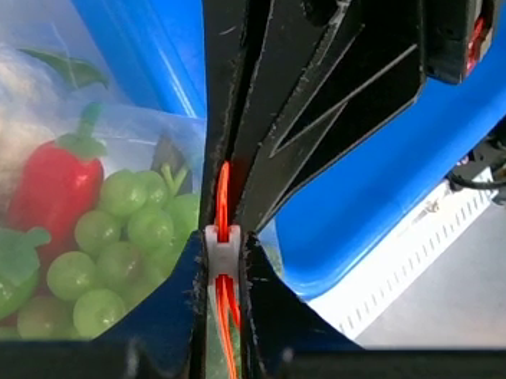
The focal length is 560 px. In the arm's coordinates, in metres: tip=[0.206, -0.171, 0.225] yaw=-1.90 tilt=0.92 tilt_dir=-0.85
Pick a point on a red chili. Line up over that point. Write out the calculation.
Red chili: pixel (62, 172)
Where the gripper would land: (106, 199)
Gap right in the image ≈ -0.013 m
Gap up in the image ≈ 0.010 m
Image right, in the arm's axes = (cos(yaw), sin(yaw)) = (cos(-1.90), sin(-1.90)) = (-0.323, -0.946)
Image up, in the arm's axes = (-sin(yaw), cos(yaw)) = (0.946, -0.323)
Move = gap right × image right + gap up × image up = -0.013 × (-0.323, -0.946) + 0.010 × (0.946, -0.323) = (0.014, 0.009) m
Goal = tip + move = (0.206, -0.171) + (0.014, 0.009) = (0.220, -0.162) m
Distance to move = √(0.014² + 0.009²) = 0.017 m
Lined up to begin with (within 0.02 m)? 0.017 < 0.02, so yes
